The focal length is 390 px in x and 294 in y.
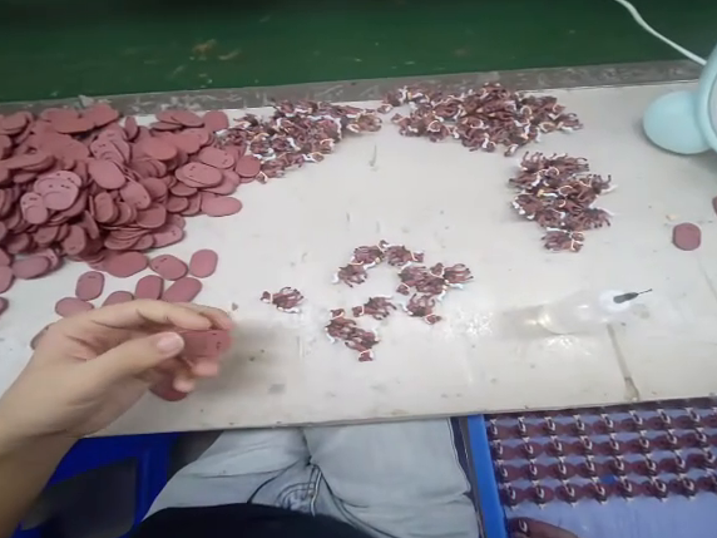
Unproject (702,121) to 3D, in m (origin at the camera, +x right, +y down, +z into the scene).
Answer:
(0.295, -0.168, 0.320)

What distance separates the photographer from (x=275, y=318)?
34.0 centimetres

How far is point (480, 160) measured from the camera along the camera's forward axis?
0.378 metres

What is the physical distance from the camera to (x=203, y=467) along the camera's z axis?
0.414 metres

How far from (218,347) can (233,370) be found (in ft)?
0.297

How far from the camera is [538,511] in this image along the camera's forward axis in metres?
0.437

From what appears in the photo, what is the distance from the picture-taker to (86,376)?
217 mm

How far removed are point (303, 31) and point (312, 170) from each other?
24.0 cm

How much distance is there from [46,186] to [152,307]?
21.5cm

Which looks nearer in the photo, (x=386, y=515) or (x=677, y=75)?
(x=386, y=515)

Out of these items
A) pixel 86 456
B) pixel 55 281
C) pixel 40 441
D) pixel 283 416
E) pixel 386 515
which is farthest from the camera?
pixel 86 456

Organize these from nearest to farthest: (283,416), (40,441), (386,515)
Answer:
(40,441) → (283,416) → (386,515)

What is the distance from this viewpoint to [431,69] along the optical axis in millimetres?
437

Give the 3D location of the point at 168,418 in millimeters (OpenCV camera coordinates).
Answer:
(-151, 160, 322)

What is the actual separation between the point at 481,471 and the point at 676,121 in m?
0.490

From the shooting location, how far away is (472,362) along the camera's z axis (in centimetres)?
30.4

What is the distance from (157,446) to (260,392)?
2.540 ft

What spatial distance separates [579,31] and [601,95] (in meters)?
0.107

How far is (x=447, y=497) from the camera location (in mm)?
347

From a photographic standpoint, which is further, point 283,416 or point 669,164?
point 669,164

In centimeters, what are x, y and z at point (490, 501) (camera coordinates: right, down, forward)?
(13.8, 32.3, 37.8)

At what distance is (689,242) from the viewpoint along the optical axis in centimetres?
32.3

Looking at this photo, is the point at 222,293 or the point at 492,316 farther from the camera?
the point at 222,293
